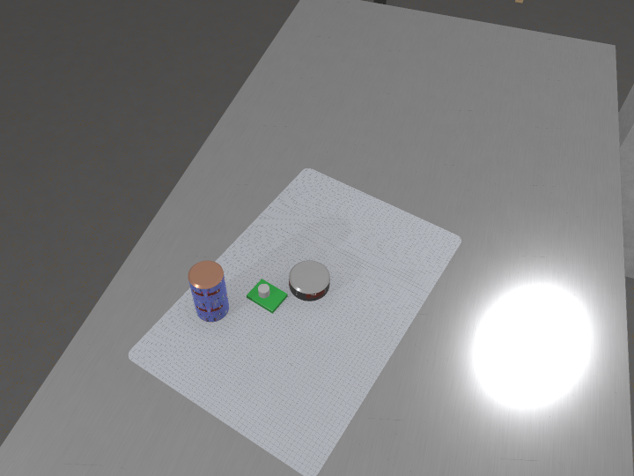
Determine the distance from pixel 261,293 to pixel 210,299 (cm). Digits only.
12.0

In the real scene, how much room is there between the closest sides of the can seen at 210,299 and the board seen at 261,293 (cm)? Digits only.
3.9

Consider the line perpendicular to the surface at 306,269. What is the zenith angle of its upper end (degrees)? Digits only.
0

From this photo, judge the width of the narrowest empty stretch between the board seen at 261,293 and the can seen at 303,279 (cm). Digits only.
1.0

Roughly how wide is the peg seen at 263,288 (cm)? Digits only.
2.3

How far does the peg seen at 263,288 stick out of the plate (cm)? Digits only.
1.8

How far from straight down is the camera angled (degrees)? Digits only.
40

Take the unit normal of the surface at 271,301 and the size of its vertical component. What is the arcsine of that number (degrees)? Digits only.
89

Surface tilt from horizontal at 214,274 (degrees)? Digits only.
0

